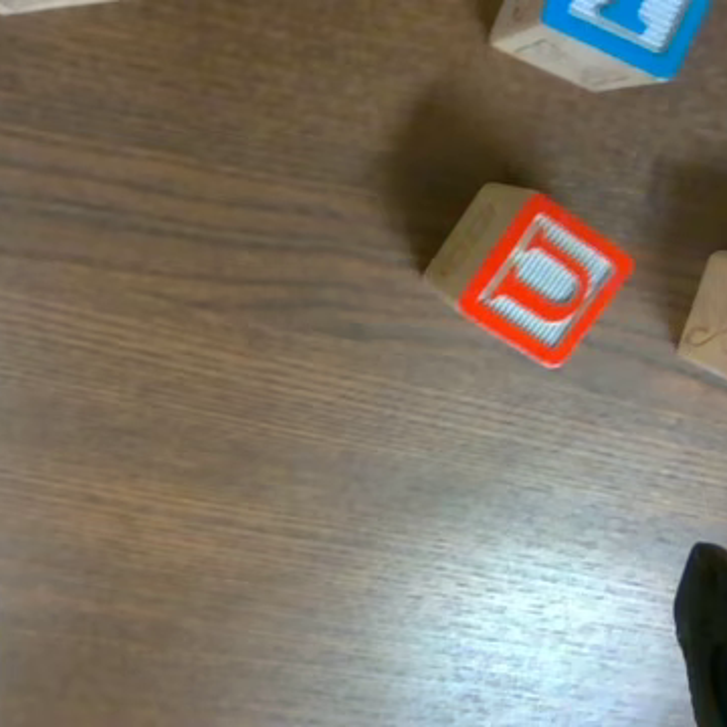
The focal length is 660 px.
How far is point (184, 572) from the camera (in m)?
0.196
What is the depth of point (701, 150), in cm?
16.6
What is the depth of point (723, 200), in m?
0.171
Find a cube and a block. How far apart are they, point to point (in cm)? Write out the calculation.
Cube: pixel (610, 43), depth ≈ 12.8 cm
Block: pixel (530, 273), depth ≈ 14.2 cm
Gap across the image ≈ 4.5 cm
Depth gap = 14.2 - 12.8 = 1.4 cm
Distance = sqrt(gap across the image^2 + depth gap^2) = sqrt(4.5^2 + 1.4^2) = 4.7 cm
